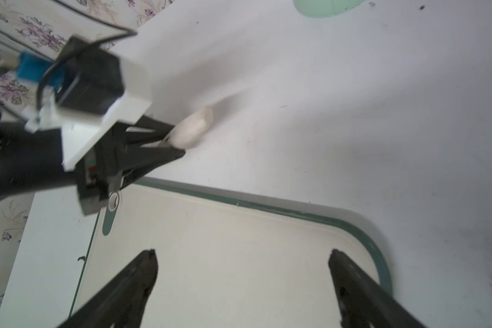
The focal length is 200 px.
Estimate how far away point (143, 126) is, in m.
0.215
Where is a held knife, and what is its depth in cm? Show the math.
Location: (194, 127)
Edge pixels: (171, 146), (213, 114)
Size in the image = sqrt((213 - 171)^2 + (146 - 114)^2) = 53 px
Physical size: about 6.1 cm
Depth = focal length * physical size / size in the image = 200 * 6.1 / 53 = 23.0 cm
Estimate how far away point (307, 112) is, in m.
0.203
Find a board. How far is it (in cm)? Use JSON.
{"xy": [228, 217], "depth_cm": 21.5}
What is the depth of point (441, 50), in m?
0.161
